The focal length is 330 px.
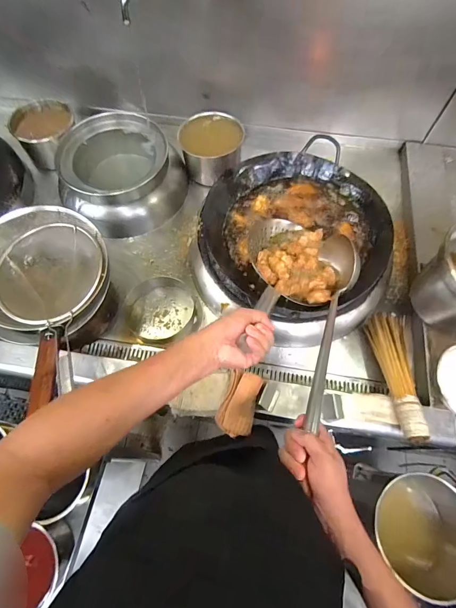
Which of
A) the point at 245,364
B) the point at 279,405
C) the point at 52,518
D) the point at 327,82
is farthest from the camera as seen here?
the point at 327,82

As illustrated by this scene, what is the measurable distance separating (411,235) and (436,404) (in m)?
0.47

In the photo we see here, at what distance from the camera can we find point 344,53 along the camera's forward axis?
99.2 centimetres

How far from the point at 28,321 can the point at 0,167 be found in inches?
21.04

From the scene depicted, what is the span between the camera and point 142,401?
403 millimetres

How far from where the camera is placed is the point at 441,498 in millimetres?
888

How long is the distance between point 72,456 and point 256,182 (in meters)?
0.72

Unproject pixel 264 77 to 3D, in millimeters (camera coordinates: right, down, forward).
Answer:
(117, -728, 1064)

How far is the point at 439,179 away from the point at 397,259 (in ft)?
0.98

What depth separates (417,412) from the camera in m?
0.69

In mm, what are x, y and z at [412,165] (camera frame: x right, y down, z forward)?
(567, -427, 1015)

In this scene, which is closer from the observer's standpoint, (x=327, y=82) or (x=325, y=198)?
(x=325, y=198)

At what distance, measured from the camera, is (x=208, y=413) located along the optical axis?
0.74 m

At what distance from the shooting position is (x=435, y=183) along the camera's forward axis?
0.99 m

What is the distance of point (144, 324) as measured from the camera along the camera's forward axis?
0.89m

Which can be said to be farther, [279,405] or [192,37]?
[192,37]

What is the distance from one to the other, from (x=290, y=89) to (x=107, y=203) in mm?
706

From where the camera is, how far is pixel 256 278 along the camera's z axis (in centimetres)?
72.4

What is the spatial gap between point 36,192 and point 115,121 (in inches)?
14.38

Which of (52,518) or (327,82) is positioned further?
(327,82)

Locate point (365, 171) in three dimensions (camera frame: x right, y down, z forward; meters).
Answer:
(0.452, -0.436, 1.087)

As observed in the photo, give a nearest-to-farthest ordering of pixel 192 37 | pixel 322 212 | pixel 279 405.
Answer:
pixel 279 405, pixel 322 212, pixel 192 37

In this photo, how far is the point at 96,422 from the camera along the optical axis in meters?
0.36
